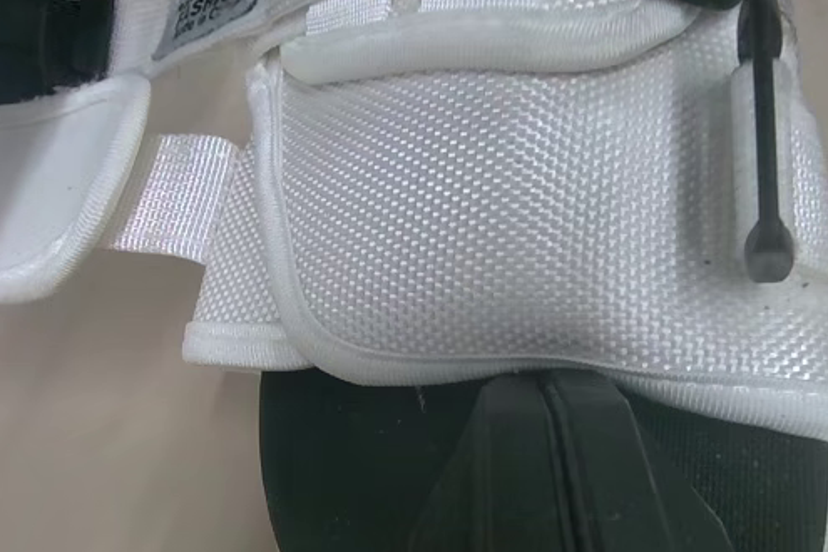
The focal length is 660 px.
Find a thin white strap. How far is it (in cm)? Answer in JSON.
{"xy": [171, 204], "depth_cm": 12.3}
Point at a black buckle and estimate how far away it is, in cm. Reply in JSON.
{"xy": [25, 37], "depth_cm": 12.9}
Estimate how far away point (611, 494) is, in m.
0.06
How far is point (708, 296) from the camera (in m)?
0.09
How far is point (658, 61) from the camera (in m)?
0.09
